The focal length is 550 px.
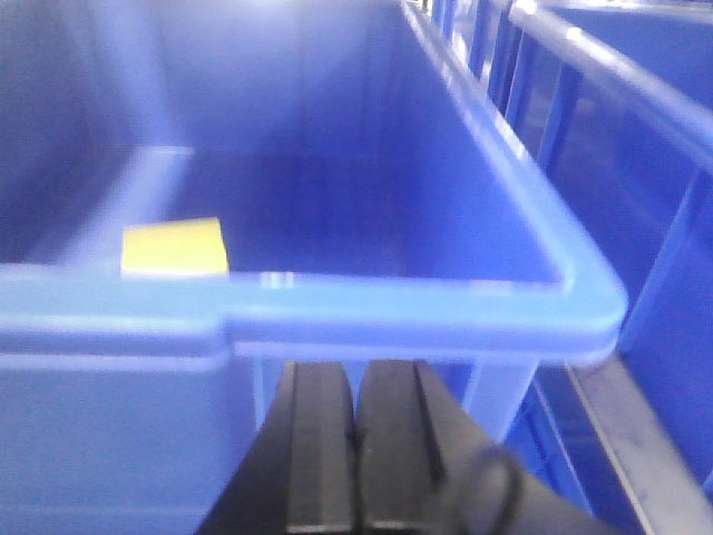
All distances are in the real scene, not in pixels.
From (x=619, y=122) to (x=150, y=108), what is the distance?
0.43 meters

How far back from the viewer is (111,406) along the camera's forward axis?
17.4 centimetres

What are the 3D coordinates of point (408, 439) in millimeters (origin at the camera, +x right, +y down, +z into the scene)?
(8, 29, 84)

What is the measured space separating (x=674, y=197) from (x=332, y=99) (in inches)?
13.46

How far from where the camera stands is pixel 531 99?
1.683 feet

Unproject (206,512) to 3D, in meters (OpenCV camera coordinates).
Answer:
(-0.062, 0.110, 0.232)

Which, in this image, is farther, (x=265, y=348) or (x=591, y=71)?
(x=591, y=71)

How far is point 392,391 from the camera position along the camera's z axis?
96 mm

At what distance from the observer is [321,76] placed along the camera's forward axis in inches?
21.51

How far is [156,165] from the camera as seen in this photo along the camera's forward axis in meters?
0.56

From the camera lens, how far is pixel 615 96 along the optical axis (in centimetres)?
36.2

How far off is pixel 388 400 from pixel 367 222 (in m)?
0.40

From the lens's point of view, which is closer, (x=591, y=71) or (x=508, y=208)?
(x=508, y=208)

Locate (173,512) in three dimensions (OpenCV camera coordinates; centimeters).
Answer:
(-7.4, 10.6, 22.5)

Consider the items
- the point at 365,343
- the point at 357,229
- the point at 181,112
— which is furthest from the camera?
the point at 181,112

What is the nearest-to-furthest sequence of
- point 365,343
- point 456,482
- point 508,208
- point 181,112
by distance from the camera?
point 456,482 → point 365,343 → point 508,208 → point 181,112

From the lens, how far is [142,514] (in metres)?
0.23

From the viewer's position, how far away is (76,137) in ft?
1.74

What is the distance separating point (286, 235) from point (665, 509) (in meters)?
0.32

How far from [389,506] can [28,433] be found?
0.520 ft

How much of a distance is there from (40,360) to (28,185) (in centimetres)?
35.5

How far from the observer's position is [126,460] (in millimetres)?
197

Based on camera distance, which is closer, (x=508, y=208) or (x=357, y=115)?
(x=508, y=208)
